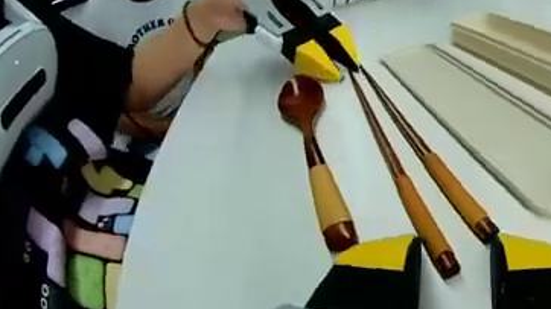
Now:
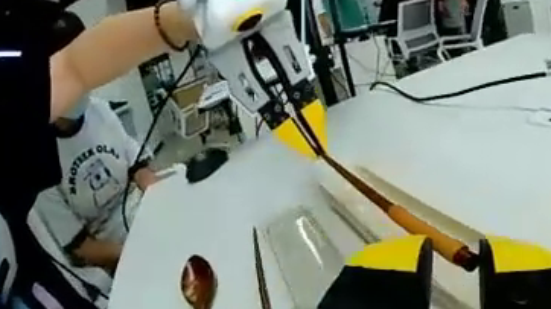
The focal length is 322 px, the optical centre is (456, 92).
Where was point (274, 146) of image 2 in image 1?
[369, 8]
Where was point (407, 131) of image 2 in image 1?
[516, 6]
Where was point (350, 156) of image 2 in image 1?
[462, 15]
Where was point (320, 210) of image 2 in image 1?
[441, 47]
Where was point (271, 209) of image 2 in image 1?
[381, 47]
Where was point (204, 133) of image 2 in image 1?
hidden
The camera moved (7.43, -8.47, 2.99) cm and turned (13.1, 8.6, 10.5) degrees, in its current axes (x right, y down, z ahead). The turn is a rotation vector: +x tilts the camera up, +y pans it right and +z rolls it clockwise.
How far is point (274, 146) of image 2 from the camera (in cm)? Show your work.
Same point in image 1: (369, 8)
Lens distortion: too large to triangulate
Estimated depth ≈ 50.1 cm
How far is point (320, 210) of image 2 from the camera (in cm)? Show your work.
Same point in image 1: (441, 47)
Lens distortion: too large to triangulate
Estimated depth ≈ 29.3 cm
